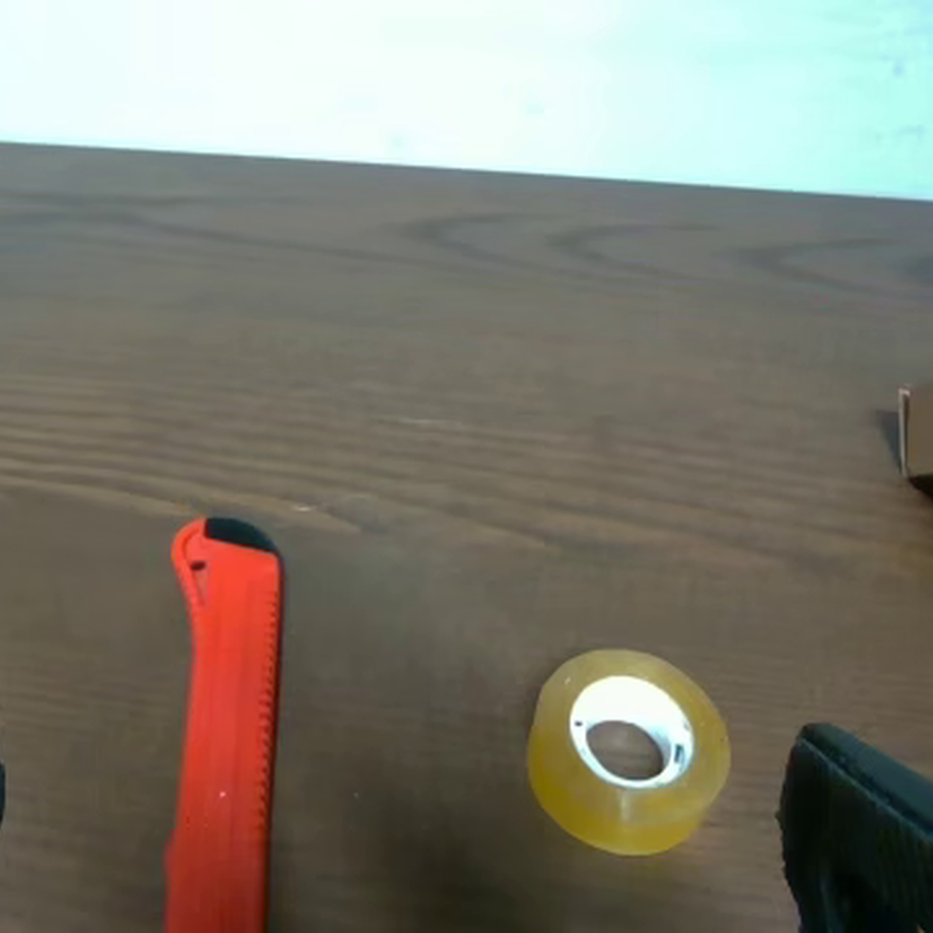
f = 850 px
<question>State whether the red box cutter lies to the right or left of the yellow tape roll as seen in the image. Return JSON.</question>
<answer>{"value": "left"}</answer>
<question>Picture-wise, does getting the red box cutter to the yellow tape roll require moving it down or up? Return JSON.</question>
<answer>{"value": "down"}</answer>
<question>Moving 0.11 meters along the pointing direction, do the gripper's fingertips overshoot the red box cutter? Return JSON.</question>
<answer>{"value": false}</answer>
